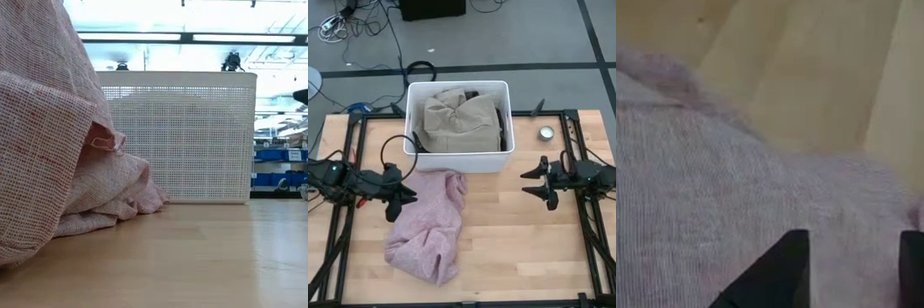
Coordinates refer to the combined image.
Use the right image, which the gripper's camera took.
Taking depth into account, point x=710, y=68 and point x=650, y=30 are 2 inches apart.
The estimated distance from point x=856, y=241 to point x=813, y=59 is 8 inches.
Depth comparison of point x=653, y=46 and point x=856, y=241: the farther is point x=653, y=46.
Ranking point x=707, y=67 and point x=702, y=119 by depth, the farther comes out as point x=707, y=67.
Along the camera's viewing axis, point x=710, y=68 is 14 inches out.
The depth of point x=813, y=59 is 16 inches.
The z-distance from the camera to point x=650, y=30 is 14 inches.
